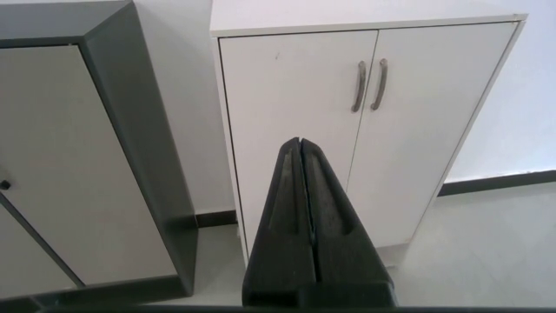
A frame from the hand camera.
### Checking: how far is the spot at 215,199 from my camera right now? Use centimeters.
Depth: 85.6 cm.

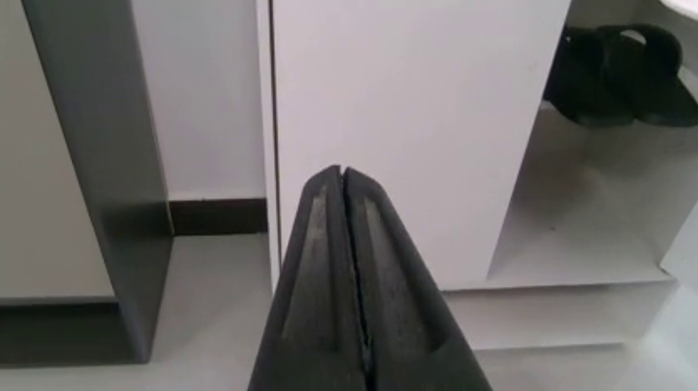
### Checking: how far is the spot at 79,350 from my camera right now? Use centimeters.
Depth: 59.4 cm.

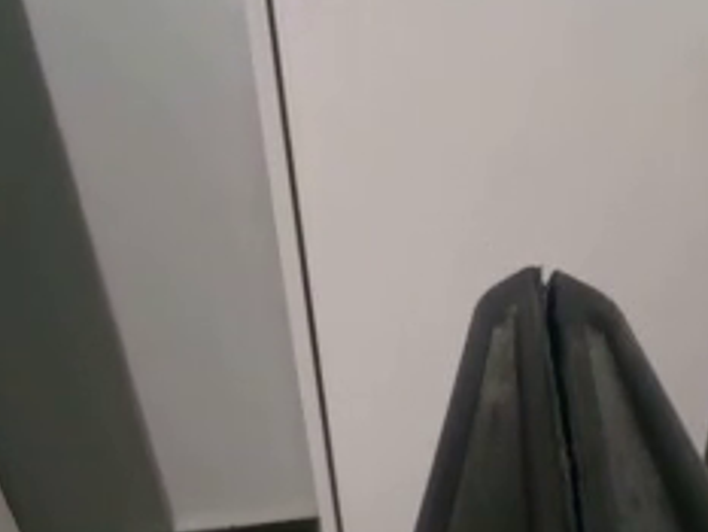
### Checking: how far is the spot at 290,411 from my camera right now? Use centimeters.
Depth: 81.8 cm.

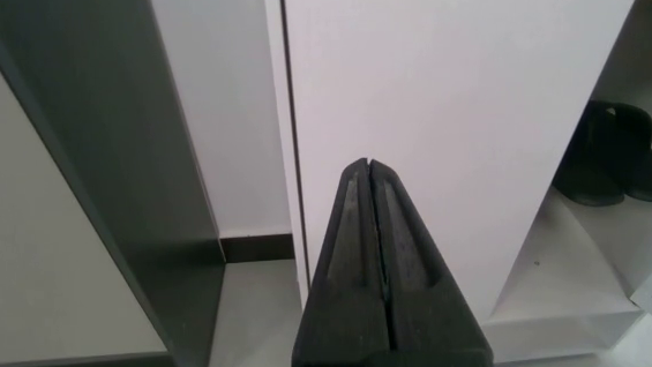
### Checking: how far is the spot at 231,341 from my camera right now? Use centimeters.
Depth: 57.1 cm.

